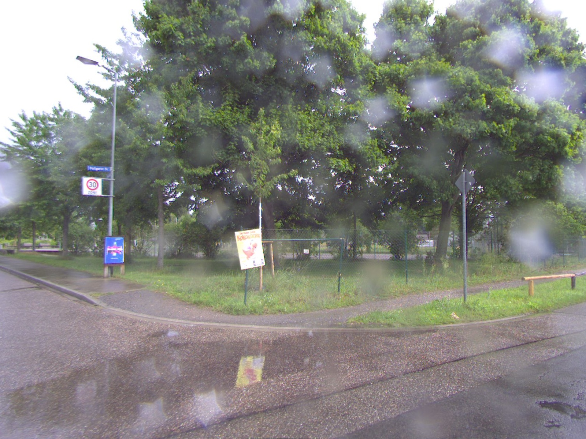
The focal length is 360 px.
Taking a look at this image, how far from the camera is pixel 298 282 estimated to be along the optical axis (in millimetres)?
10577

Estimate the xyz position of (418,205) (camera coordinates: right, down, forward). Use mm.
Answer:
(9444, -1014, 27434)

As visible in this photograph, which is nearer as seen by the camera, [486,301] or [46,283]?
[486,301]

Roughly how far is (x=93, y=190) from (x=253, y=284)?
267 inches

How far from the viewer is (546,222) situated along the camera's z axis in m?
24.8

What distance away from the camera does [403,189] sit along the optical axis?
2275 cm

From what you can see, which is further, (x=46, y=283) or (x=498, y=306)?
(x=46, y=283)

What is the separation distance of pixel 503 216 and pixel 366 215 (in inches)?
487

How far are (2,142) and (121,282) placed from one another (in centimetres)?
1811

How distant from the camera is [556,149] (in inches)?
519

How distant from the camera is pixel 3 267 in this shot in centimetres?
1670

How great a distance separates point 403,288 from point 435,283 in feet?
5.50

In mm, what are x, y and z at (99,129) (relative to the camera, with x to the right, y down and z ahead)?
(-7433, -3320, 13711)

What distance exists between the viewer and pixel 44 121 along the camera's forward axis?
2412cm

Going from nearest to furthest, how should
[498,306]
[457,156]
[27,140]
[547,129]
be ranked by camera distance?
[498,306] < [547,129] < [457,156] < [27,140]

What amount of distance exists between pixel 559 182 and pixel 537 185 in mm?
3289

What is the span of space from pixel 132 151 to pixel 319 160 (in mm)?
7211

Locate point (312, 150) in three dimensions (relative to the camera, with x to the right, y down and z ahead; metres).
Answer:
(0.75, -2.46, 13.47)

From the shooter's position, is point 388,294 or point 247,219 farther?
point 247,219

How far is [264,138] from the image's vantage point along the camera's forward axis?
1097 centimetres

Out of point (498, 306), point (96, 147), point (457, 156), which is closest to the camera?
point (498, 306)

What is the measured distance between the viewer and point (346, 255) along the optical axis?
3121cm

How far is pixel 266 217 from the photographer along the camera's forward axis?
61.6 ft
